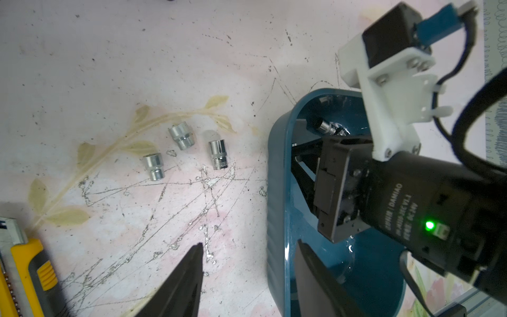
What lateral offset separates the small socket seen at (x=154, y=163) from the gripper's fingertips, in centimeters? 9 left
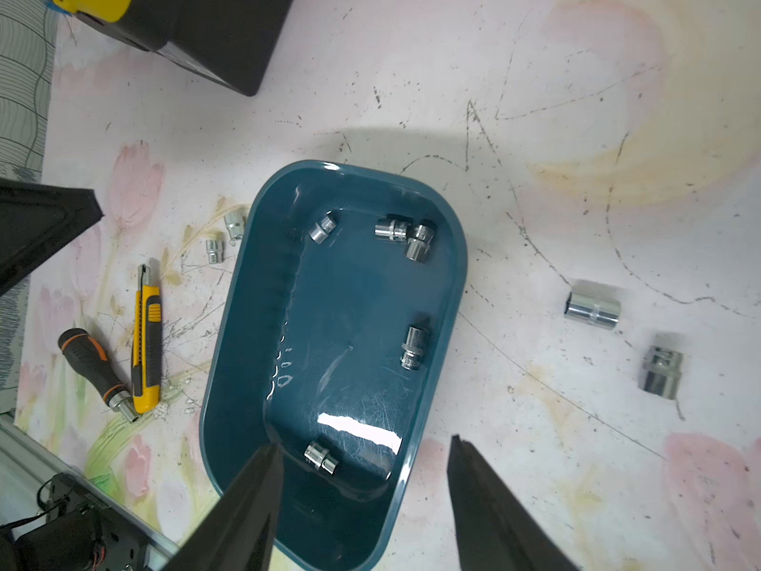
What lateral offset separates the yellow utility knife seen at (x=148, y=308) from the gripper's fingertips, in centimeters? 25 left
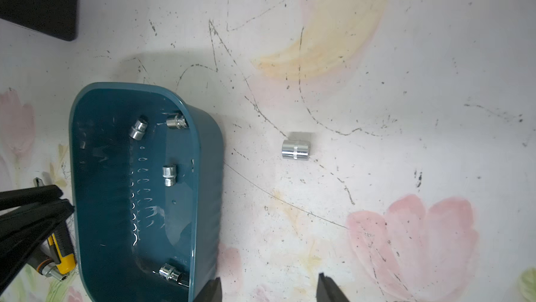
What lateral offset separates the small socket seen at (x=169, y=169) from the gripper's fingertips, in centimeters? 12 left
